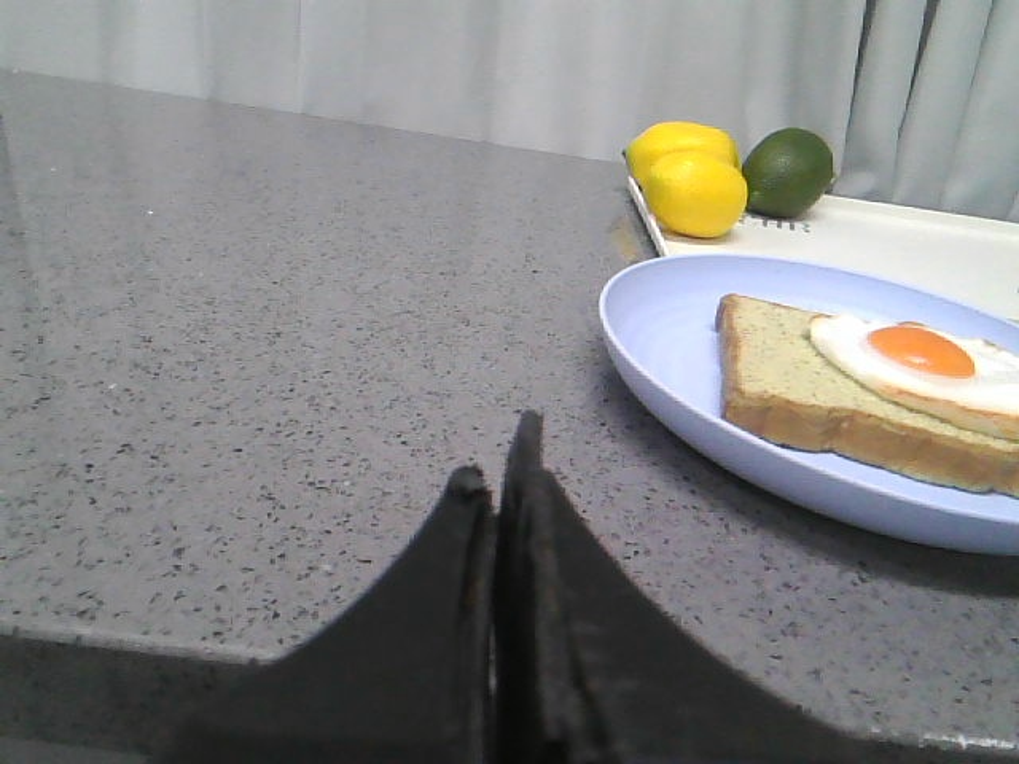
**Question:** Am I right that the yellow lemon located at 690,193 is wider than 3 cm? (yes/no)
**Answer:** yes

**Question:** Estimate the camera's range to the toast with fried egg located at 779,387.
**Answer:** 29.9 cm

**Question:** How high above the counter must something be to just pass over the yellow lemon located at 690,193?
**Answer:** 5.3 cm

